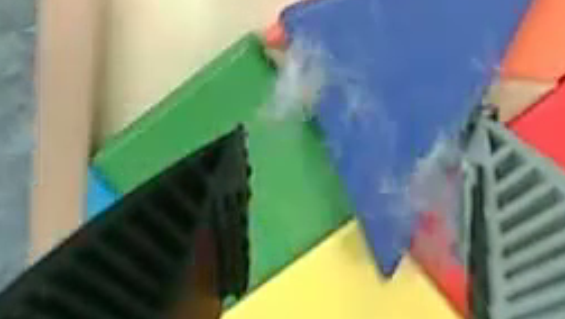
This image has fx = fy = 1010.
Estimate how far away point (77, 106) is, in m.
0.176
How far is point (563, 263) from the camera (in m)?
0.099
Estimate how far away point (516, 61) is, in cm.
16.4
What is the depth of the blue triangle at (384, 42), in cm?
16.0
